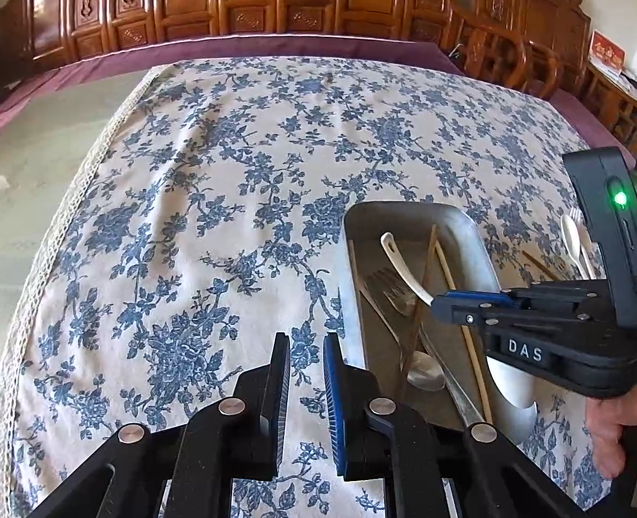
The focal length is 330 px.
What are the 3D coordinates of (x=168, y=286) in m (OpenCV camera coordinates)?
(-0.132, 0.024, 0.267)

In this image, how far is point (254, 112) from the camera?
17.22 inches

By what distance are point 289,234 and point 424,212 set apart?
128mm

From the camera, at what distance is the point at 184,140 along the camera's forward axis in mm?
379

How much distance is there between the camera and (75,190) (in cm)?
32.8

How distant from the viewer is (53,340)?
221 millimetres

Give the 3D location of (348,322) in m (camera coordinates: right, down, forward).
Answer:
(0.022, 0.046, 0.234)

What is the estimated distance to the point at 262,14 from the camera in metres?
0.973

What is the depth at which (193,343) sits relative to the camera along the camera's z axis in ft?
0.789

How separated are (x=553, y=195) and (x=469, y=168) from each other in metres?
0.156

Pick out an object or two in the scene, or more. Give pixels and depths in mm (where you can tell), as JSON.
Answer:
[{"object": "white spoon", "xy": [401, 272]}, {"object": "metal spoon", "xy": [425, 373], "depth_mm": 238}, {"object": "tray", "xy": [393, 211], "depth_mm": 279}, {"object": "blue-flowered tablecloth", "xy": [212, 196], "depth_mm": 334}]

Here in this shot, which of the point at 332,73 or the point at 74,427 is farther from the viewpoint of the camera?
the point at 332,73

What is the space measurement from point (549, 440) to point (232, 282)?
32.0cm

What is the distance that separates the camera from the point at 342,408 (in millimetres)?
80

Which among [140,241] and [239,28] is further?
[239,28]

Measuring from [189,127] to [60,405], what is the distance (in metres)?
0.368

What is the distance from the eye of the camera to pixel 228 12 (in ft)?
3.123

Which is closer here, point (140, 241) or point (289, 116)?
point (140, 241)
